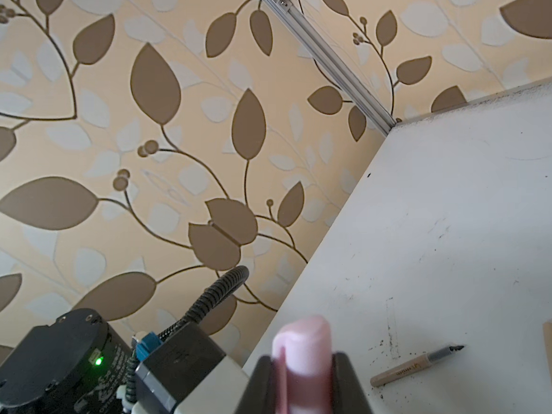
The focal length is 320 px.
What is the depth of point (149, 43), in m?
0.663
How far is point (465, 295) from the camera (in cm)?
37.1
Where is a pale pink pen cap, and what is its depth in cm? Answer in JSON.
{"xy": [302, 344], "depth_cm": 8.5}
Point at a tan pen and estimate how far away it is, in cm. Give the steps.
Position in the image: (428, 359)
Endpoints: (370, 384), (463, 345)
Span in the image = sqrt((463 - 370)^2 + (384 - 345)^2) = 101 px
Real span ≈ 11.9 cm
Depth = focal length * real span / span in the image = 320 * 11.9 / 101 = 37.7 cm
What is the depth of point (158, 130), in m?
0.670
